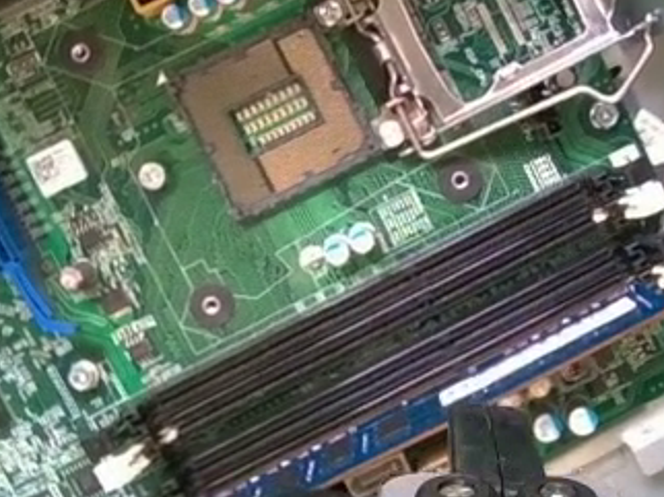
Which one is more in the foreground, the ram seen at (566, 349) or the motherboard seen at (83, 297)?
The closer one is the ram.
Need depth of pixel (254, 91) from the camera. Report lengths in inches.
That's 8.5 inches.
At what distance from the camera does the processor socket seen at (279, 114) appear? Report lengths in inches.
8.5 inches or so.
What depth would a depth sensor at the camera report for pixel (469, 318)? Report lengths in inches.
It's 8.5 inches away.
